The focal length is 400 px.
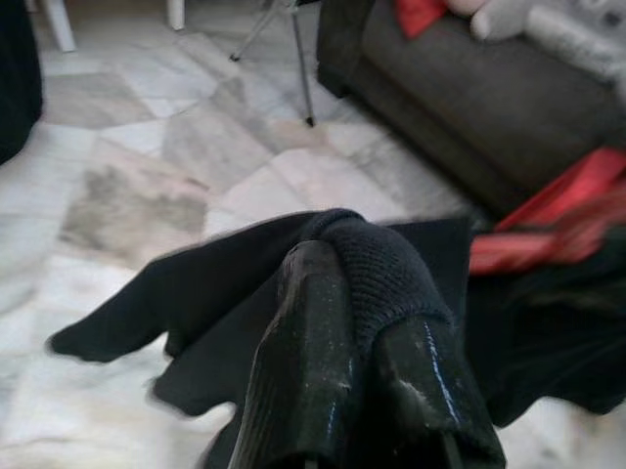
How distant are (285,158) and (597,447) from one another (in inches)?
43.15

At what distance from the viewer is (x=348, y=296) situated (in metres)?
0.067

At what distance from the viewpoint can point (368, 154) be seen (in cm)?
129.6

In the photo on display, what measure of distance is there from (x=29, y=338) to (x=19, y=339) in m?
0.017

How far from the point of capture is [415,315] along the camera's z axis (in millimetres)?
63

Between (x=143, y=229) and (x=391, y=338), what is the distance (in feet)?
3.193

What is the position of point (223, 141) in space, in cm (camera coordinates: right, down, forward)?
(-27.6, -27.3, 117.0)

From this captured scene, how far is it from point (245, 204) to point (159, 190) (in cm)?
22.1

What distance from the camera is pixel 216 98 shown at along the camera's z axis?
50.30 inches

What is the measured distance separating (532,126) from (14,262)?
1225 millimetres

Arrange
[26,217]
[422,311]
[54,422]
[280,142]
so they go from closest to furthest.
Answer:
[422,311]
[54,422]
[26,217]
[280,142]

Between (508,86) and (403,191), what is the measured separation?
0.407 m

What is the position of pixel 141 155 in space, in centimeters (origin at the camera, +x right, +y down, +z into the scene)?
(-47.4, -20.9, 106.1)

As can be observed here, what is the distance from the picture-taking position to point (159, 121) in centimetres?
115.2

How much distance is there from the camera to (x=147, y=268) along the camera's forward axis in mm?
237

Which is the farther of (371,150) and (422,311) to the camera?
(371,150)

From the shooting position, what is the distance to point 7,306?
0.776m

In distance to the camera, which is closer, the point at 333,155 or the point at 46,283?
the point at 46,283

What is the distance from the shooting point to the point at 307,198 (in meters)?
1.118

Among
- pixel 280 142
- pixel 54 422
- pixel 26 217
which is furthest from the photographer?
pixel 280 142

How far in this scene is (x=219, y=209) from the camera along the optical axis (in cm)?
102.0

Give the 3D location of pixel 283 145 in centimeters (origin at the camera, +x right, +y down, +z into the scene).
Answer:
(-10.3, -27.3, 122.4)

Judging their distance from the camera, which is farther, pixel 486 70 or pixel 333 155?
pixel 333 155
